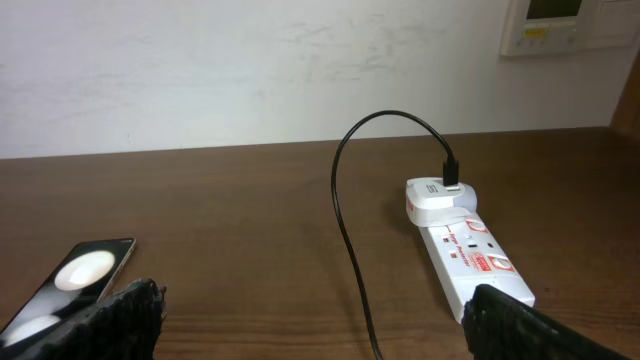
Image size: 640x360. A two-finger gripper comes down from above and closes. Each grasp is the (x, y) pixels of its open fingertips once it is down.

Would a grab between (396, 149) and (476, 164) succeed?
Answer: No

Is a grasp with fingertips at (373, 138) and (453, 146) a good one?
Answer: No

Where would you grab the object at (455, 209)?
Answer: [[395, 128], [430, 159]]

